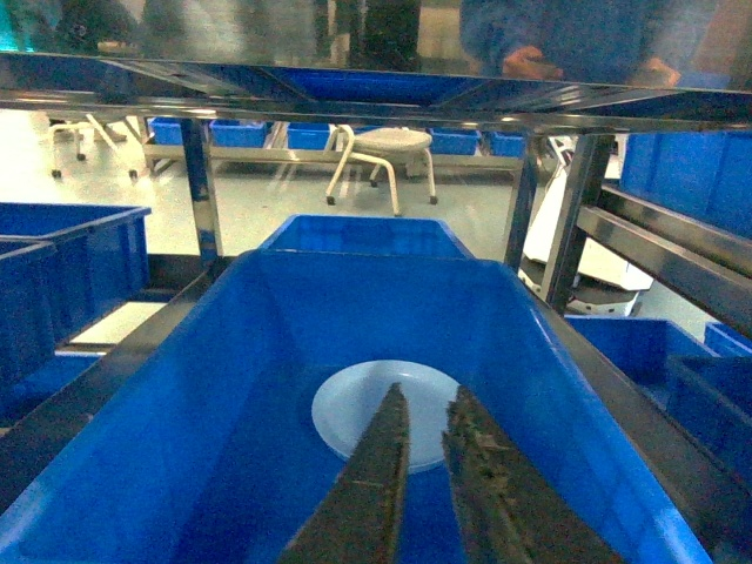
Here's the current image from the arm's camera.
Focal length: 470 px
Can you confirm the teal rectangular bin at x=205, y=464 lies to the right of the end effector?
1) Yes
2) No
2) No
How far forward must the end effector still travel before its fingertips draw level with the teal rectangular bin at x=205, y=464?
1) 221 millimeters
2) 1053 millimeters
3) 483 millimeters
1) 221 millimeters
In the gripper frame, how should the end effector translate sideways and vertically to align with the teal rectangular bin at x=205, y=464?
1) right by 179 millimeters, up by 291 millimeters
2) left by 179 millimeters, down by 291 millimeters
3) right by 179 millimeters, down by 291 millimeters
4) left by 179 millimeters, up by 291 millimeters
2) left by 179 millimeters, down by 291 millimeters
